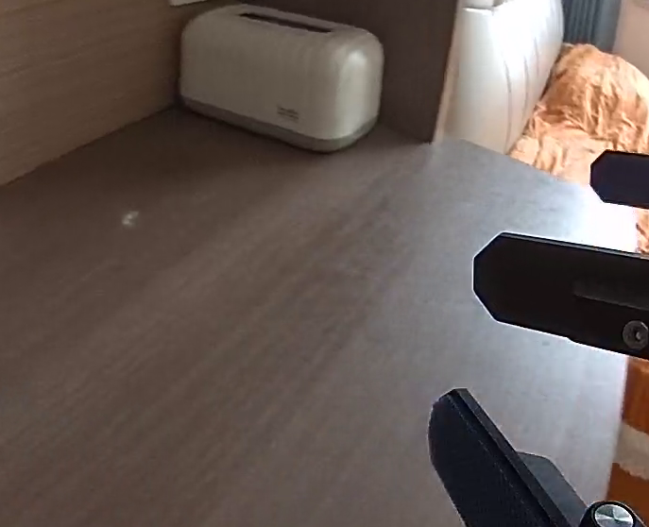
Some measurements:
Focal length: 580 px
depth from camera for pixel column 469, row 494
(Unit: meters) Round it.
0.10
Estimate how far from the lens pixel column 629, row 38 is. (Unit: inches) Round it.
82
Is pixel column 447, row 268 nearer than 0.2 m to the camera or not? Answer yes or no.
No
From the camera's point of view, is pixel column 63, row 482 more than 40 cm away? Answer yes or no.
No
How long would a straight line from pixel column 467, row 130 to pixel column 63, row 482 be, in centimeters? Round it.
71
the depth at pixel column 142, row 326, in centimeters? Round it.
29
